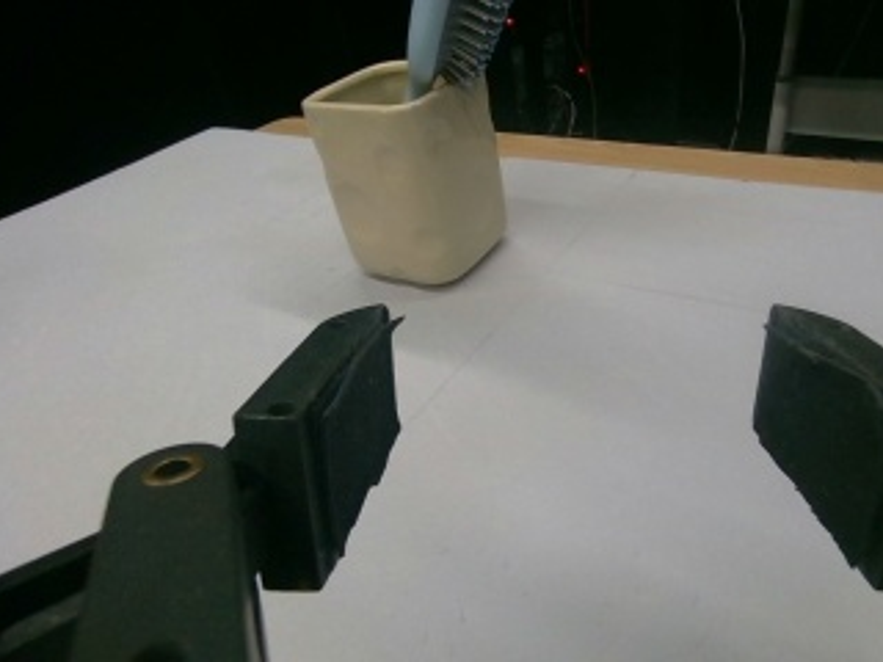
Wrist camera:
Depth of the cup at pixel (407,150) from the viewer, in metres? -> The cup at pixel (407,150) sits about 0.296 m away.
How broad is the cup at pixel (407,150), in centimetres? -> I'd put it at 9.4 cm.
